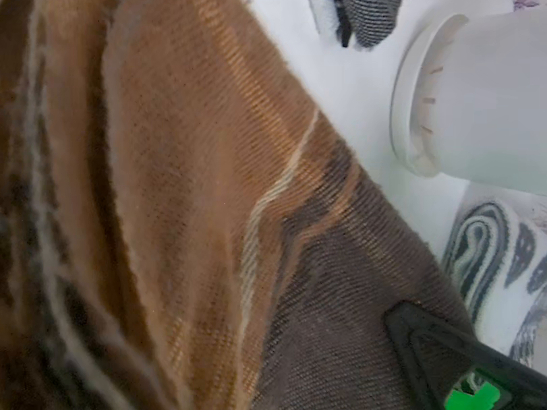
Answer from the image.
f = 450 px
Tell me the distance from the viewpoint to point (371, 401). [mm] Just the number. 244
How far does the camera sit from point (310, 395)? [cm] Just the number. 23.0
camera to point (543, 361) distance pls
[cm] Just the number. 92.9
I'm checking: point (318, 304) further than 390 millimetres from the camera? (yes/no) no
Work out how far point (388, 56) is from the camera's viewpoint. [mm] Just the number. 371
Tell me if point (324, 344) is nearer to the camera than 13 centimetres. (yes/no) no
